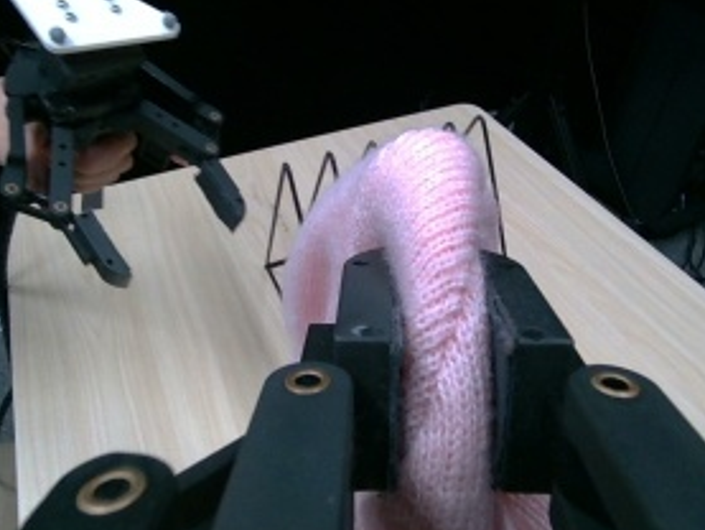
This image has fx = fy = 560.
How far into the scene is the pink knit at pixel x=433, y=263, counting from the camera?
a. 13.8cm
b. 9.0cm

b

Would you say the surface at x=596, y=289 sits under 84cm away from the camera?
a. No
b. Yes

b

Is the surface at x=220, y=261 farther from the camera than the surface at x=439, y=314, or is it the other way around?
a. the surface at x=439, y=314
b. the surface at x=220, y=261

b

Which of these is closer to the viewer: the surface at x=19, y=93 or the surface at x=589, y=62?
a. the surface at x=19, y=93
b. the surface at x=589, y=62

a

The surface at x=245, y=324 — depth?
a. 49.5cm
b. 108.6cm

a

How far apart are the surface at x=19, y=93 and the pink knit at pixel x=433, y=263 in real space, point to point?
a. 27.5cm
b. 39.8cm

a

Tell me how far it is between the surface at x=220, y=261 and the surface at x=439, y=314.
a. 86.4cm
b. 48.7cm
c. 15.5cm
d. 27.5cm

b

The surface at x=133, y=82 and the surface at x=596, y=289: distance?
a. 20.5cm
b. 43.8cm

b

